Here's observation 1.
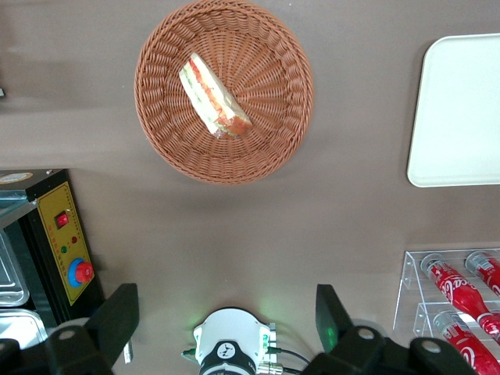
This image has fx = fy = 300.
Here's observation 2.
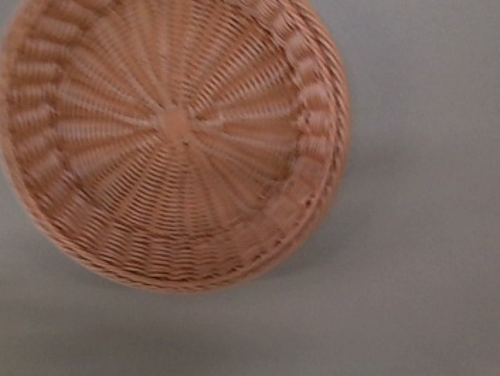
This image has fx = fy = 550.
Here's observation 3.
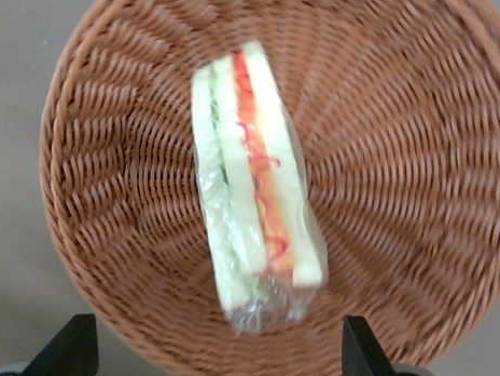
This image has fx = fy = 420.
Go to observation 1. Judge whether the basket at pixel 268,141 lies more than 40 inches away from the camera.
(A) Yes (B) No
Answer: B
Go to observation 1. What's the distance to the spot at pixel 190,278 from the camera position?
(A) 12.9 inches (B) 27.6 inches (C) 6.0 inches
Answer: B
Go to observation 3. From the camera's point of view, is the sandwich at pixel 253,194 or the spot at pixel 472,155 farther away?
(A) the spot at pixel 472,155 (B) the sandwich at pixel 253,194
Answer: A
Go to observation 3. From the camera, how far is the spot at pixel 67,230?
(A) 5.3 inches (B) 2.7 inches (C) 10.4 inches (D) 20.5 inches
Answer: C
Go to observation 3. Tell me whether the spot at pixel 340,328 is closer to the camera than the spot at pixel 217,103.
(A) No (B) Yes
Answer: A
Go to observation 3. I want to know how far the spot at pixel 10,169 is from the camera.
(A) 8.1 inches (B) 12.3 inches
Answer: B
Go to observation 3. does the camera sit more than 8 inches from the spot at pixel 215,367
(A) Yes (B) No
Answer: A
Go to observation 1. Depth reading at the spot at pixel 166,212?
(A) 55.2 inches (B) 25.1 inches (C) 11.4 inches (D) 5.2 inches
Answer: B
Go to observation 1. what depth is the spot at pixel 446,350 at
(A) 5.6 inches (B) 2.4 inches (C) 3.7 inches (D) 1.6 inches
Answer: C
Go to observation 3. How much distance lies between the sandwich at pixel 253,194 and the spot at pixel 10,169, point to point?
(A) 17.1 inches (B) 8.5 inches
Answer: B
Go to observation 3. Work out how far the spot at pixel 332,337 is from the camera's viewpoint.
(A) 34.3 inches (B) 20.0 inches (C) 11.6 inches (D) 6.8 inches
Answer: C
